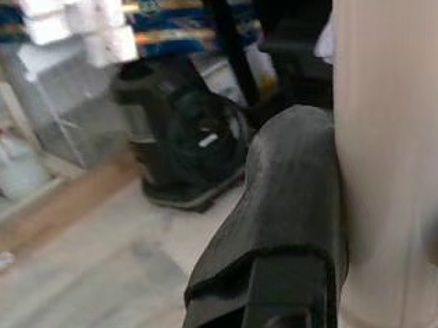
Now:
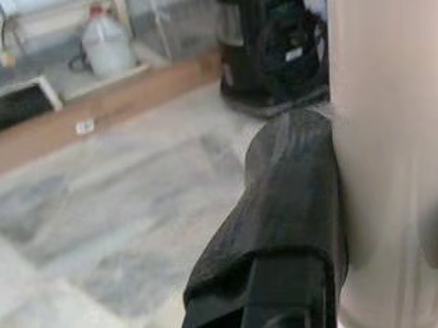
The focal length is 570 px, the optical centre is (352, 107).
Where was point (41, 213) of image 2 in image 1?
out of view
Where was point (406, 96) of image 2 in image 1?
moved
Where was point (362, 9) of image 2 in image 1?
moved
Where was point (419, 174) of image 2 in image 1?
moved
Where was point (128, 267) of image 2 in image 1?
out of view
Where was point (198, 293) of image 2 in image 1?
on the gripper
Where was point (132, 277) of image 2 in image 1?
out of view
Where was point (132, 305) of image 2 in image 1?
out of view
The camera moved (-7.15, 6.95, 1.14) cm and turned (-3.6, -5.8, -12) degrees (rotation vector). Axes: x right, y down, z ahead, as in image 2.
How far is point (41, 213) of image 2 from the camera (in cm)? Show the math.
Match in image 1: out of view, so can't triangulate
Depth ≈ 135.4 cm
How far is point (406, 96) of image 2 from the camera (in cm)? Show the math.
Match in image 1: it moved, so can't triangulate
Depth ≈ 7.2 cm
